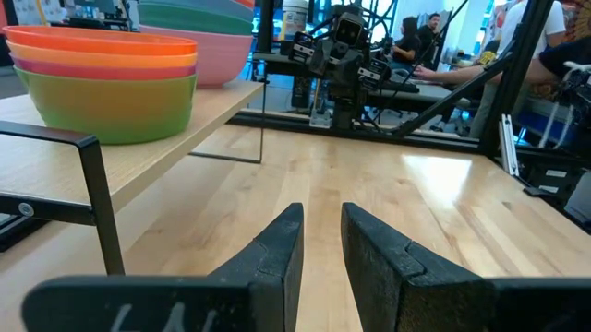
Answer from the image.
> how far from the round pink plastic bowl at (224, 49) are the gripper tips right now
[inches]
approx 13.2 in
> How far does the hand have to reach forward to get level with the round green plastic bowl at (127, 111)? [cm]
Around 10.4 cm to go.
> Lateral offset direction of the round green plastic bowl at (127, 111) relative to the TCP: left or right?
left
